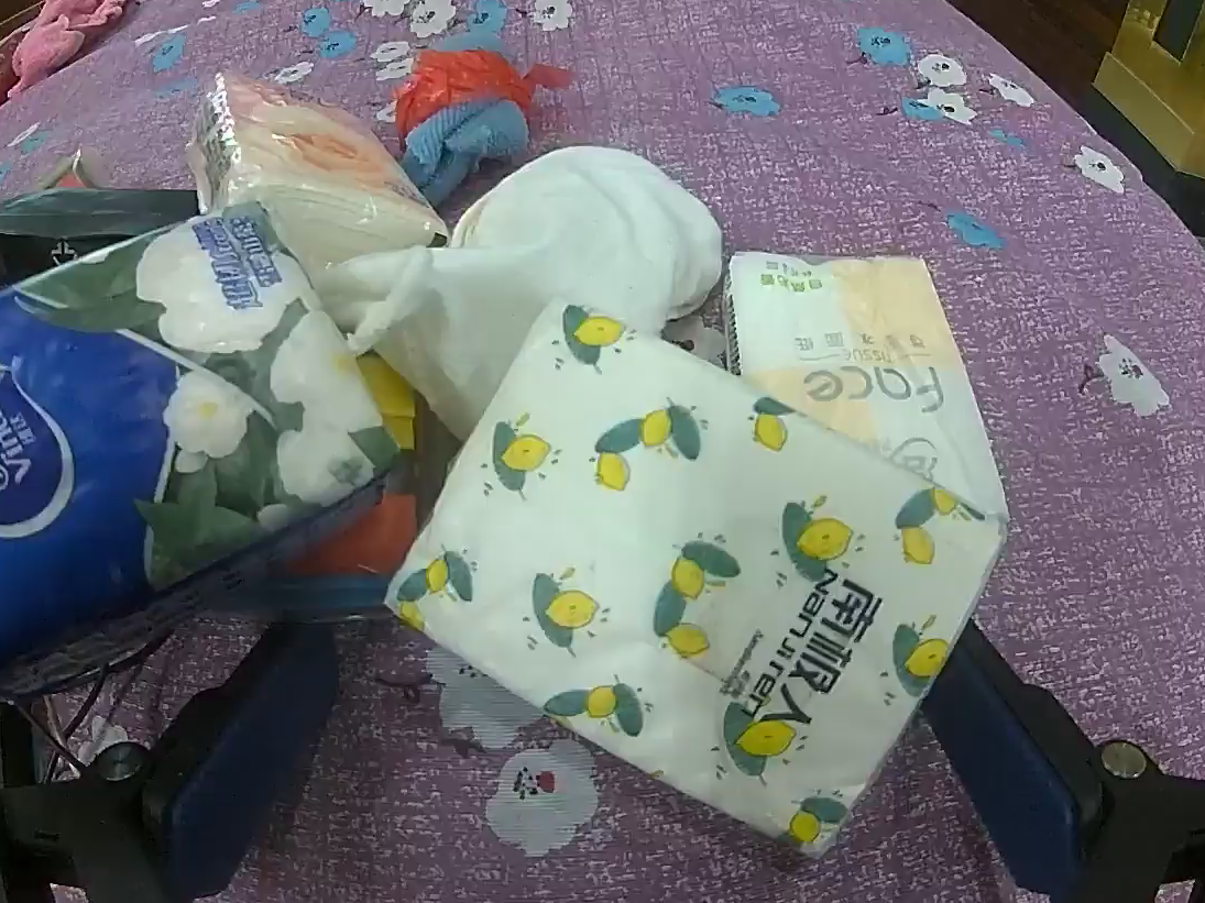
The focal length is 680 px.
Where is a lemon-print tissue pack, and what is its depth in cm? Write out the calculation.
Pixel: (689, 544)
Opposite edges: (603, 749), (783, 402)
Size in pixels = √((783 − 603)² + (749 − 402)²) = 391 px
True size ≈ 5.1 cm
Depth = focal length × true size / size in pixels = 680 × 5.1 / 391 = 8.9 cm
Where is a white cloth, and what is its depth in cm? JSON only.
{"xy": [567, 249], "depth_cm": 12.6}
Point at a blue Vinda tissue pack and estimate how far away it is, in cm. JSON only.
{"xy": [105, 444], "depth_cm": 6.5}
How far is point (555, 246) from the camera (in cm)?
12.5
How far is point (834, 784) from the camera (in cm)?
7.4
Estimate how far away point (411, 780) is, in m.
0.10
